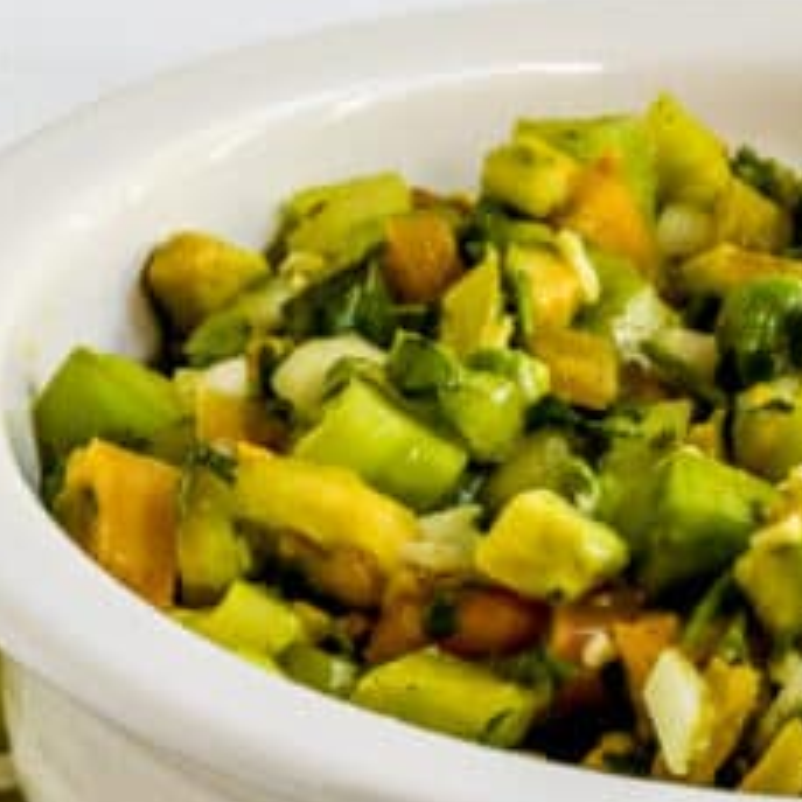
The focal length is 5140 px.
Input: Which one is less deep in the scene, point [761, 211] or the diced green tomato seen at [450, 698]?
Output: diced green tomato seen at [450, 698]
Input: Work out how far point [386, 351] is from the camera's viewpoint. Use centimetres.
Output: 64.9
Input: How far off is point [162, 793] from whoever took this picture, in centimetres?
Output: 57.1
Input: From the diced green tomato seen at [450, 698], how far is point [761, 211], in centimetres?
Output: 13.3
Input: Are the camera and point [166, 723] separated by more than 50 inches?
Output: no
